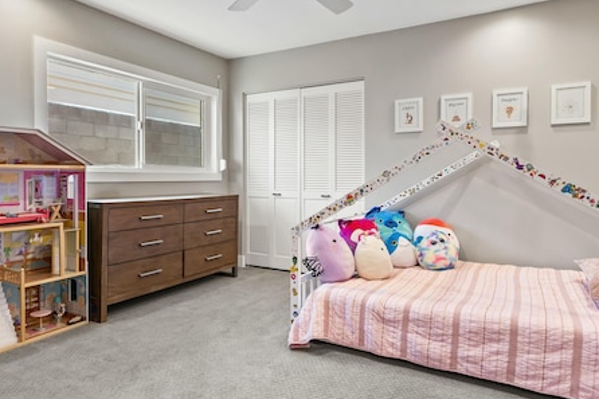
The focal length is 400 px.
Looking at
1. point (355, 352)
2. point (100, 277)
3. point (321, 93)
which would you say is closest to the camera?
point (355, 352)

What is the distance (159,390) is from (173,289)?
1894 millimetres

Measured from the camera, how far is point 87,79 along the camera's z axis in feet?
11.3

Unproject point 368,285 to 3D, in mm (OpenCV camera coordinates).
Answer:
(449, 550, 2569)

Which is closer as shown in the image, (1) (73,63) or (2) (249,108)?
(1) (73,63)

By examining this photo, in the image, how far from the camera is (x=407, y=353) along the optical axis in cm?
225

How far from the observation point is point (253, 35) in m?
3.90

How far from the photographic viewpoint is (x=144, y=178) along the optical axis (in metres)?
3.80

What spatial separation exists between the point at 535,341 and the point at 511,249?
1516 mm

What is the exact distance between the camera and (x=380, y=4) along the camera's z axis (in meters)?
3.16

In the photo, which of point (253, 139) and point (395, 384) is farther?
point (253, 139)

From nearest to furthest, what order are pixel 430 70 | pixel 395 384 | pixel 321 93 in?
1. pixel 395 384
2. pixel 430 70
3. pixel 321 93

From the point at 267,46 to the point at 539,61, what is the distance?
103 inches

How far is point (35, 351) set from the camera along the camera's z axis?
2579 mm

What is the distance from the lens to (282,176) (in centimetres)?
450

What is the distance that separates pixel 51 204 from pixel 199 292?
145 cm

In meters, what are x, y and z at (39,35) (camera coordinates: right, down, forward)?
(-1.90, -1.21, 2.96)

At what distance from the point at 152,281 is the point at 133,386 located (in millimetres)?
1354

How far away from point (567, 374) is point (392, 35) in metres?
3.07

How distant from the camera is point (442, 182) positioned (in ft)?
11.5

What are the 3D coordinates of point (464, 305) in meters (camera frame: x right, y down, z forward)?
(0.91, 0.58, 2.18)

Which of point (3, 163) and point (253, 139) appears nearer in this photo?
point (3, 163)

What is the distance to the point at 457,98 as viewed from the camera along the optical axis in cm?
344
